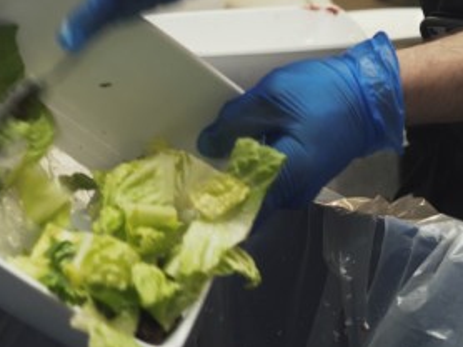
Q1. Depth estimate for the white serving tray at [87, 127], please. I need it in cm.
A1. approximately 120.9 centimetres

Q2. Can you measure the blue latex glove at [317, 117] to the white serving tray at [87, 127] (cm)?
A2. approximately 14.9 centimetres

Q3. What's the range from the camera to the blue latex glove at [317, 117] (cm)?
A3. approximately 121.1 centimetres

